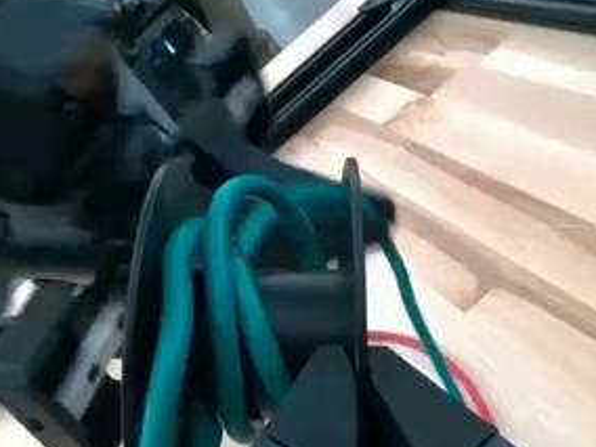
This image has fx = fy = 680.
(1) Give me the depth of the spot at pixel 550,341. Answer in inches. Answer in JSON.
Solution: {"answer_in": 13.9}
(2) At what distance from the camera does the spot at pixel 483,382 appear, in inches? Answer in JSON.
Solution: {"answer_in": 14.1}
(3) Please tell me the depth of the spot at pixel 490,120 as seen from the camera. Answer in inches. Answer in JSON.
Solution: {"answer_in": 20.2}
(4) i need the depth for the spot at pixel 494,391
Answer in inches. Answer in JSON.
Solution: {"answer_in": 13.8}
(5) Quick sanity check: the spot at pixel 160,269 more than 2 inches out from the camera? Answer in JSON.
Solution: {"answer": true}
(6) If you stretched a string from the spot at pixel 494,391 straight to the spot at pixel 490,120, how long would it be, in inches? Answer in JSON.
Solution: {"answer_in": 9.2}
